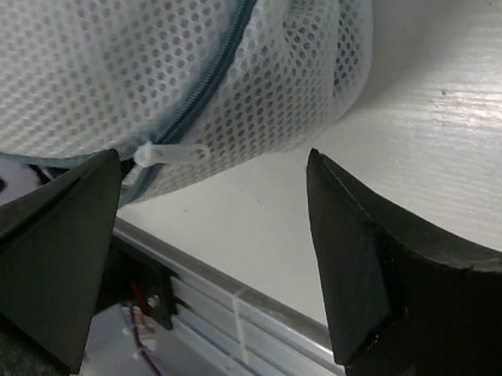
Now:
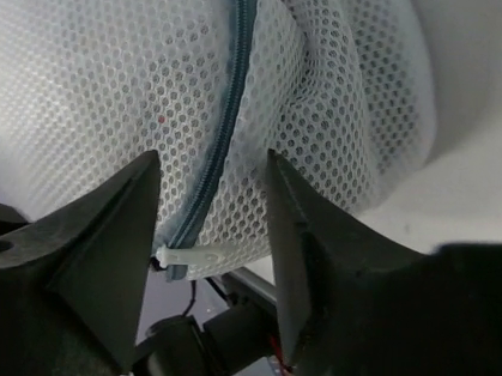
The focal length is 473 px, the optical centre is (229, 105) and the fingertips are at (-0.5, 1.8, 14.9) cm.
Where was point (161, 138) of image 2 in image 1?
[164, 25]
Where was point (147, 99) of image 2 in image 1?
out of view
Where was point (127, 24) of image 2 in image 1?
out of view
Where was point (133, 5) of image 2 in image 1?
out of view
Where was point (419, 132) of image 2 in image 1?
[360, 68]
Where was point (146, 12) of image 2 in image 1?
out of view
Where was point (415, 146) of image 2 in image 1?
[355, 81]
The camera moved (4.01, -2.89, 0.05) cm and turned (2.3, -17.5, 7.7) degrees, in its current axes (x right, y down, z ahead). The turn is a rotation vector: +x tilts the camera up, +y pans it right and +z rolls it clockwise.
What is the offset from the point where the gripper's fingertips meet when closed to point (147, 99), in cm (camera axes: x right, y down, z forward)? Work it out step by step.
In image 1: out of view, so can't triangulate
Depth by eye ≈ 15.3 cm
Right of the camera = (x − centre x) × depth ÷ focal length = (147 − 229) × 15.3 ÷ 473 = -2.7 cm
Down from the camera = (y − centre y) × depth ÷ focal length = (99 − 105) × 15.3 ÷ 473 = -0.2 cm
From the fingertips = (right, down, depth) − fingertips = (-2.7, -0.2, 15.3) − (-0.5, 1.8, 14.9) = (-2.2, -2.0, 0.4) cm
Between the fingers? no
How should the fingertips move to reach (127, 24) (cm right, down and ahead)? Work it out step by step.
In image 1: out of view, so can't triangulate
Depth by eye ≈ 15.4 cm
Right of the camera = (x − centre x) × depth ÷ focal length = (127 − 229) × 15.4 ÷ 473 = -3.3 cm
Down from the camera = (y − centre y) × depth ÷ focal length = (24 − 105) × 15.4 ÷ 473 = -2.6 cm
From the fingertips = (right, down, depth) − fingertips = (-3.3, -2.6, 15.4) − (-0.5, 1.8, 14.9) = (-2.8, -4.4, 0.5) cm
Between the fingers? no
